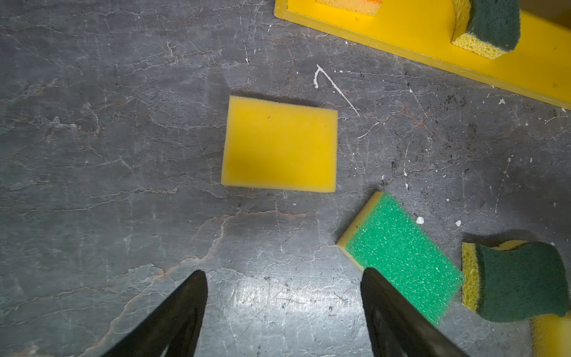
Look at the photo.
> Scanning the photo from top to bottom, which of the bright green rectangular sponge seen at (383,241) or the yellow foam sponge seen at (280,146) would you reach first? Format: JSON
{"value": "the yellow foam sponge"}
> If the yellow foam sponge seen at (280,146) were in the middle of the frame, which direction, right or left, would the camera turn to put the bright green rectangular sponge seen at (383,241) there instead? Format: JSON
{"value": "right"}
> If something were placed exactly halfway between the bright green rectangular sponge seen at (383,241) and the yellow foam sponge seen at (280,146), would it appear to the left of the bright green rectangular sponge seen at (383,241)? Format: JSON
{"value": "yes"}
